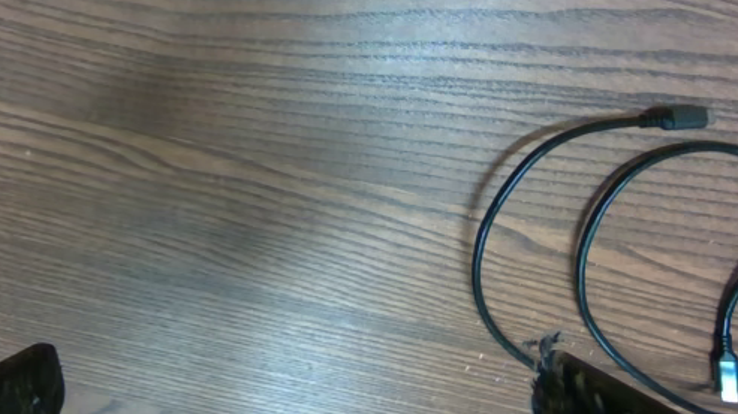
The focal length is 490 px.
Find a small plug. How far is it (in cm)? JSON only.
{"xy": [671, 117], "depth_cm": 24.5}
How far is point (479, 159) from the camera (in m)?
0.253
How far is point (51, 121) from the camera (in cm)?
24.5
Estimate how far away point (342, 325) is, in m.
0.279
